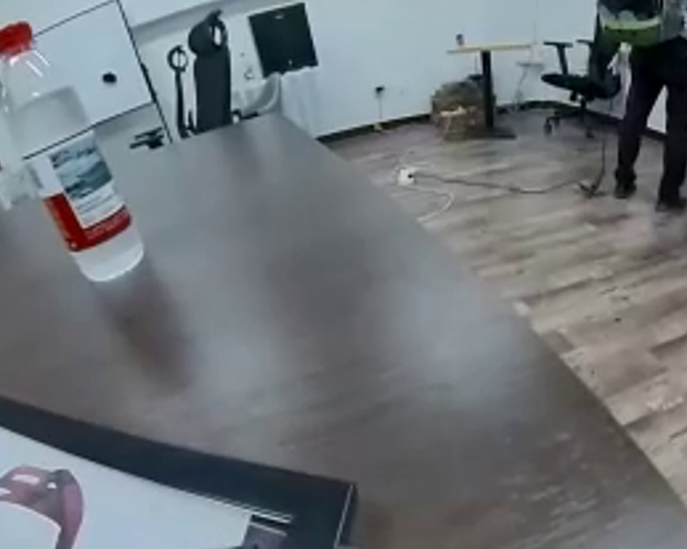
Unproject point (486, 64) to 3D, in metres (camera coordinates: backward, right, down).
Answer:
(-3.207, 1.188, -1.758)

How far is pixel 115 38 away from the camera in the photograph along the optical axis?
109.76 inches

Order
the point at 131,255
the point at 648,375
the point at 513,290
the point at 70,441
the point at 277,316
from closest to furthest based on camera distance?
1. the point at 70,441
2. the point at 277,316
3. the point at 131,255
4. the point at 648,375
5. the point at 513,290

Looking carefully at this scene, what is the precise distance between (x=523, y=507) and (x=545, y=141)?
3.510m

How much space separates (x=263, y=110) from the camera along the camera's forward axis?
2404 millimetres

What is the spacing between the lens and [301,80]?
9.242 ft

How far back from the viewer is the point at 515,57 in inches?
152.86

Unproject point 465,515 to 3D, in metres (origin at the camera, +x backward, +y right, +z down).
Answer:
(-0.117, 0.043, 0.079)

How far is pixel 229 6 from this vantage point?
3068 mm

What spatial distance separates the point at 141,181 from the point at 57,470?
0.625m

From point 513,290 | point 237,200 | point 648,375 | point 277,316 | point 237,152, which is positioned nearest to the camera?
point 277,316

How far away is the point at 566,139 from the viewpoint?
3093 mm

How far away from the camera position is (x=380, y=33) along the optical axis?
3.494 m

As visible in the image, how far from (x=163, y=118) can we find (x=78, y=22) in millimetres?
1056

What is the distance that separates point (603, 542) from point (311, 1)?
13.045 ft

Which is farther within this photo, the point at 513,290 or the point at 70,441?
the point at 513,290

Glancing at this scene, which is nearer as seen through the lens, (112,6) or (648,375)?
(648,375)

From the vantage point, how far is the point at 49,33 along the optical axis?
258.3cm

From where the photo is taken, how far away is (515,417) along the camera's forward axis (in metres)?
0.149

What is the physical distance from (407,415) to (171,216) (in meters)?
0.390

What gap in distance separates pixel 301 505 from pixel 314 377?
0.075 meters

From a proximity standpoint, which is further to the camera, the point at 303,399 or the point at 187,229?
the point at 187,229

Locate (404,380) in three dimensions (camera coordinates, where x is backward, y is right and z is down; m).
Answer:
(-0.176, 0.028, 0.047)
